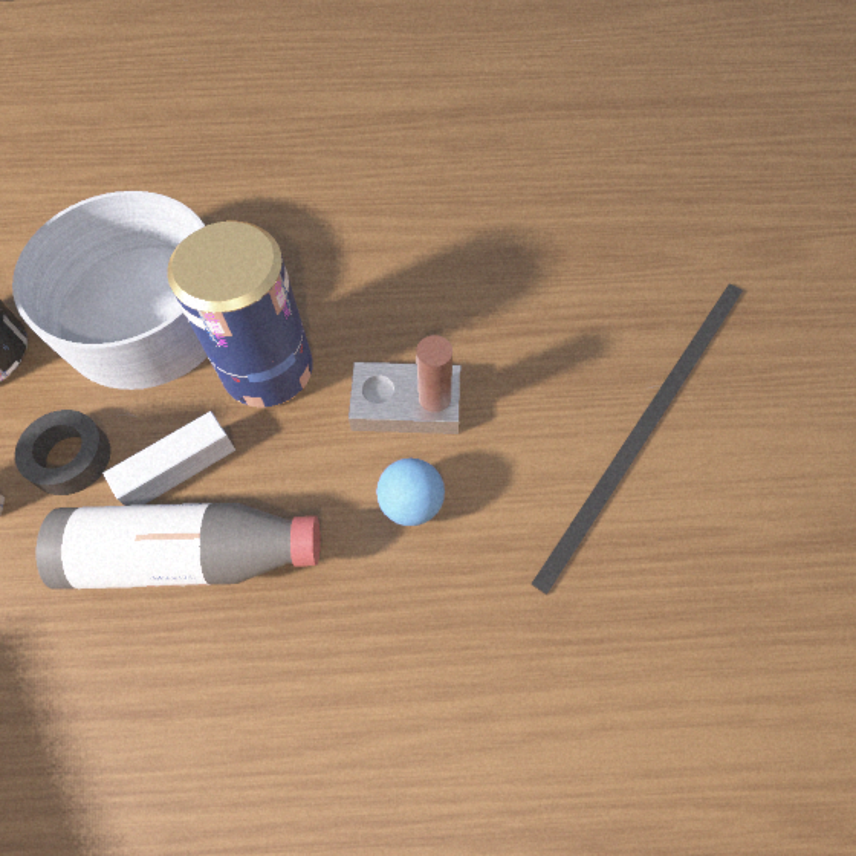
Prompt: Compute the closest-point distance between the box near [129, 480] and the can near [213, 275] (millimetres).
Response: 21 mm

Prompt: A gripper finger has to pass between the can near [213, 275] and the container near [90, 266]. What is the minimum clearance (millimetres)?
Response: 8 mm

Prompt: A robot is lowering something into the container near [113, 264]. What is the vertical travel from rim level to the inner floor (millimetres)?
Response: 54 mm

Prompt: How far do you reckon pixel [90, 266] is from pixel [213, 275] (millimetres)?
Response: 203 mm

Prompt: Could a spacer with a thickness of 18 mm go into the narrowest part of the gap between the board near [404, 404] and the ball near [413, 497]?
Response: yes

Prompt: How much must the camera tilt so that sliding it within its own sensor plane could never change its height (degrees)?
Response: 26 degrees

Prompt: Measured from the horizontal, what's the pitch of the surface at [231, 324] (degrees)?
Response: 90 degrees

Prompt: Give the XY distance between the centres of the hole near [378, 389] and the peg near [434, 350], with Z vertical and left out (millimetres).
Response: 40 mm

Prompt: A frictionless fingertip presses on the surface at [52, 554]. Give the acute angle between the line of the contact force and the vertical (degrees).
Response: 25 degrees

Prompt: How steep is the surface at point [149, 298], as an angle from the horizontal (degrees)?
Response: 0 degrees

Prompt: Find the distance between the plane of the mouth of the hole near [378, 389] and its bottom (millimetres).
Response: 7 mm

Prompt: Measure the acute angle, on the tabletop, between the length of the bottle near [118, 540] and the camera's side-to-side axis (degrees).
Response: 1 degree

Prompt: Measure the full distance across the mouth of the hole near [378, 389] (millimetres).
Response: 22 mm

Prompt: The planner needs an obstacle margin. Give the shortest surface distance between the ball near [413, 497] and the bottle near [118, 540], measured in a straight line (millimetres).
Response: 39 mm

